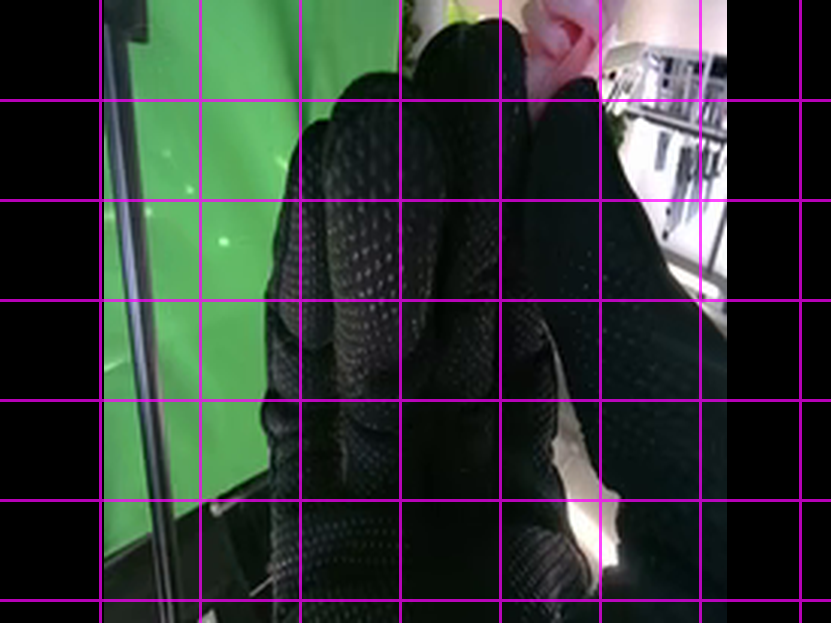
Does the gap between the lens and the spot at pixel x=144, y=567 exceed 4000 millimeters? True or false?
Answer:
False
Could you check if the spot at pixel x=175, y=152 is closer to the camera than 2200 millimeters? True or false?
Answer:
True
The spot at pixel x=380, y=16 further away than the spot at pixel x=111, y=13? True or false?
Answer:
True
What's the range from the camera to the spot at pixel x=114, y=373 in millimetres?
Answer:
1013 millimeters
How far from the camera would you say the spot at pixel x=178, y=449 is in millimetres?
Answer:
1152 millimeters
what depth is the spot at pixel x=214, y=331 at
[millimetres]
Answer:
1132 millimeters
